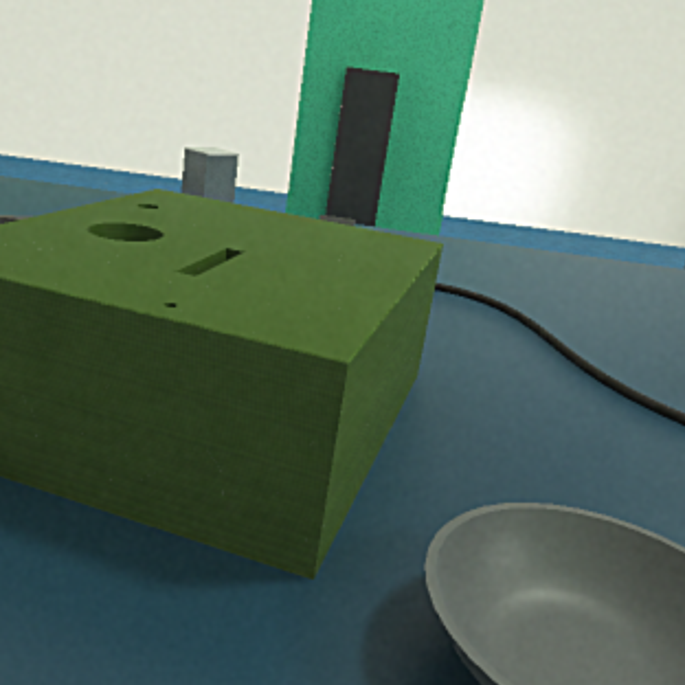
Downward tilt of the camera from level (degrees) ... 20 degrees
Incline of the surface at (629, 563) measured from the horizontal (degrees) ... 53 degrees
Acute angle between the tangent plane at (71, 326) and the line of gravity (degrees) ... 0 degrees
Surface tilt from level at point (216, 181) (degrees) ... 90 degrees
